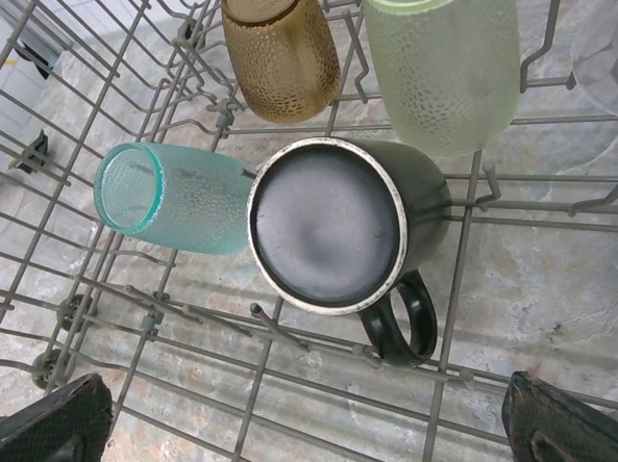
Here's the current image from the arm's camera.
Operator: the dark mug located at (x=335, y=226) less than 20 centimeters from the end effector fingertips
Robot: yes
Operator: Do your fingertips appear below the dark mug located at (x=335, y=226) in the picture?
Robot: yes
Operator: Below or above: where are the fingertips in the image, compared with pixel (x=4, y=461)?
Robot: above
